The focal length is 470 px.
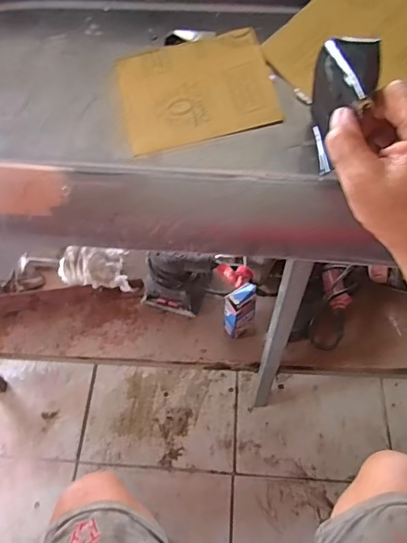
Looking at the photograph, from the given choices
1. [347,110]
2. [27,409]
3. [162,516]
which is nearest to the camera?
[347,110]

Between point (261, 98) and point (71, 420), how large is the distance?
0.739 m

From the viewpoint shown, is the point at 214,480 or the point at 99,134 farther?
the point at 214,480

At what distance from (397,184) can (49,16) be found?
0.407 meters

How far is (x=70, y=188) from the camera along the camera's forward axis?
403 mm

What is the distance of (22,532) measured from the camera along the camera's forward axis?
32.60 inches

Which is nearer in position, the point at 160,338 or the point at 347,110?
the point at 347,110

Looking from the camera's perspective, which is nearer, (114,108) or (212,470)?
(114,108)

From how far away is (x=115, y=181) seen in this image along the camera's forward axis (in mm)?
398

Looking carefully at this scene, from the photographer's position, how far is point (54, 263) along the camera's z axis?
0.949 metres

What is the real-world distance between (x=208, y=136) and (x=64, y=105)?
0.481 ft

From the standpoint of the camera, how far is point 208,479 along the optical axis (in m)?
0.870

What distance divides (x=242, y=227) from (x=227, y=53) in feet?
0.595

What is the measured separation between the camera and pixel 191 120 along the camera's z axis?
438 millimetres

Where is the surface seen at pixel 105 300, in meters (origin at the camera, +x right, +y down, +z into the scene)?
(-0.188, 0.055, 0.902)

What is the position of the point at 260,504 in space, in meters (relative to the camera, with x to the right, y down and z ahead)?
(0.103, 0.422, 0.844)

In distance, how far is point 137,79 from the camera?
0.458m

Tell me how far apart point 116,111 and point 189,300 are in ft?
1.535

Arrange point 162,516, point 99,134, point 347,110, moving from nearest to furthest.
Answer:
point 347,110, point 99,134, point 162,516

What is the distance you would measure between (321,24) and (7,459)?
88.3cm

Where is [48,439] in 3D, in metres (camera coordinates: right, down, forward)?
(-0.301, 0.326, 0.910)

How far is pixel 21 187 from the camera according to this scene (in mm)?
407

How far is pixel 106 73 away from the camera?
0.467 meters
